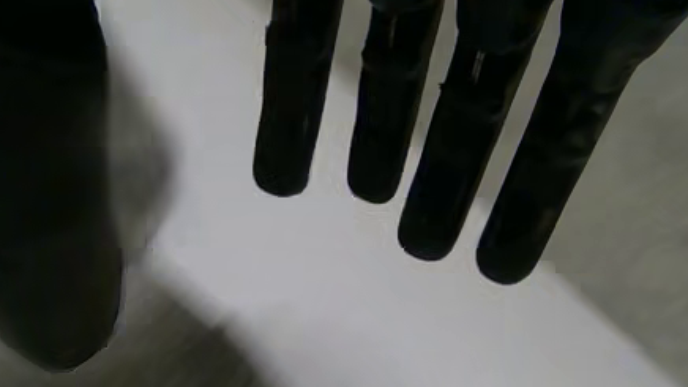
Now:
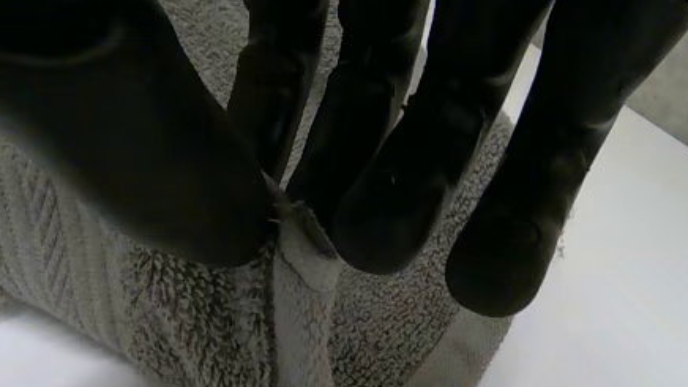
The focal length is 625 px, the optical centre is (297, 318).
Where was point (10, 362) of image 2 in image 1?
out of view
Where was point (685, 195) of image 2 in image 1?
[517, 310]
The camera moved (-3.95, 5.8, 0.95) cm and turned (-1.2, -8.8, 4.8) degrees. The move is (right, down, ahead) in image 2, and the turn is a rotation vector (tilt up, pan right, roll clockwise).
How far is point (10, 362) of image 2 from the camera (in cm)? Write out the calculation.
In image 1: out of view, so can't triangulate
Depth by eye ≈ 15.4 cm
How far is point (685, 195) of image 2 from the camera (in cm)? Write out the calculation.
In image 1: (517, 310)
Lens distortion: small
With the camera's turn undone = (517, 310) rotated by (1.2, 8.8, -4.8) degrees = (630, 272)
Parallax in y = 272 − 195 = 77 px
Pixels from centre = 272 − 318 = -46 px
Depth = (focal length × move down − pixels from centre × move ahead) / parallax = (625 × 5.8 − (-46) × 0.95) / 77 = (3625 − (-43.7)) / 77 = 3668.7 / 77 = 47.6 cm
